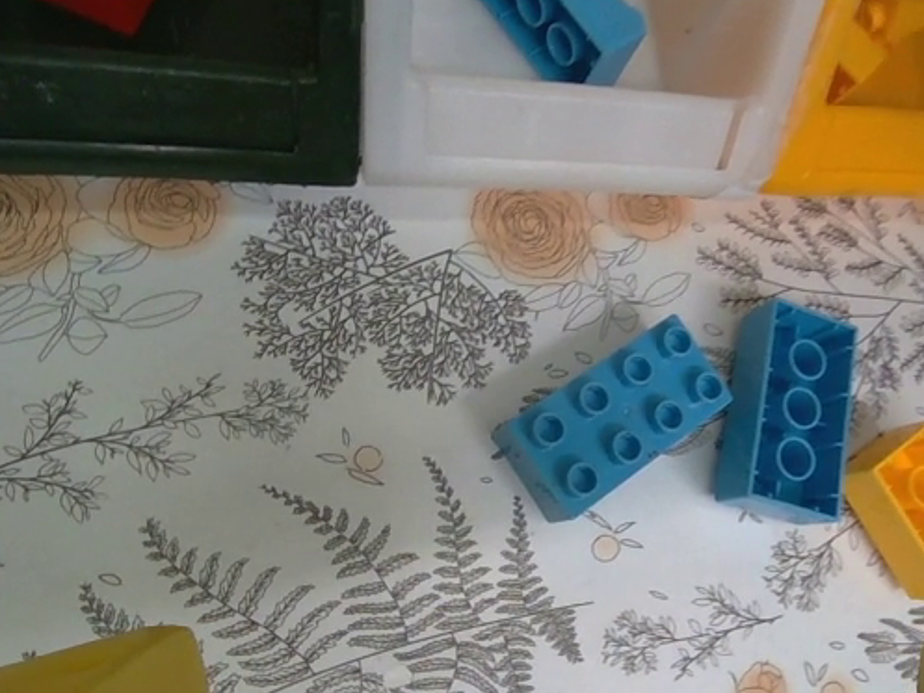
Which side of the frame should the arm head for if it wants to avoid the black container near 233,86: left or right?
right

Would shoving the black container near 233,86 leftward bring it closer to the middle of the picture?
no

